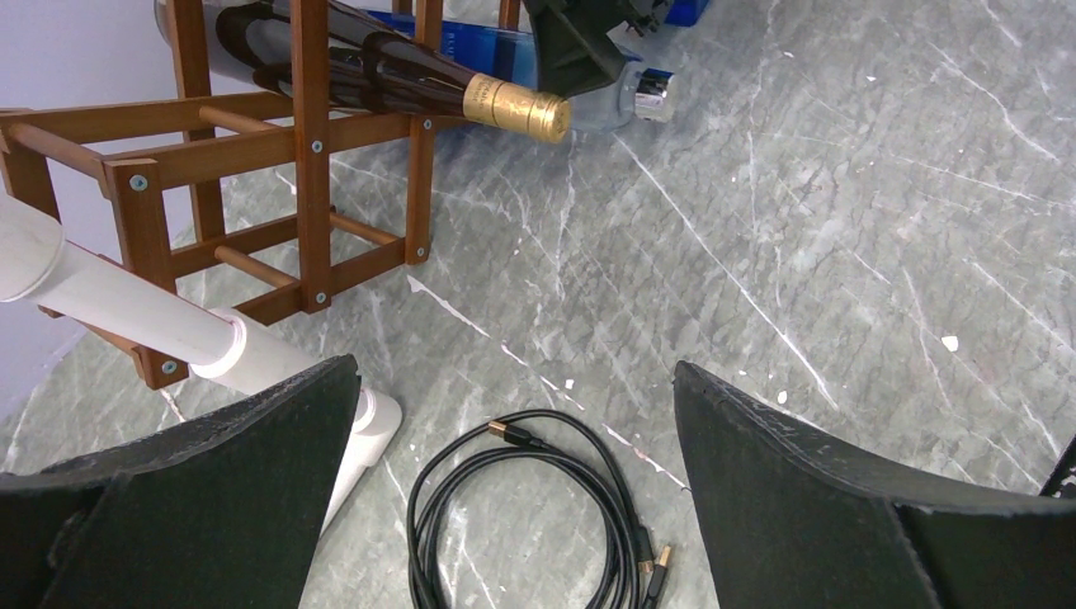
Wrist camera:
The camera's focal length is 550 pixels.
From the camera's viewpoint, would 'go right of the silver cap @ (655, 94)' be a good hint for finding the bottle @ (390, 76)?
no
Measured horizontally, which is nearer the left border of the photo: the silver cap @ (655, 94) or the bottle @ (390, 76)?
the bottle
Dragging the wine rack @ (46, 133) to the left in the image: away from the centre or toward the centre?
away from the centre
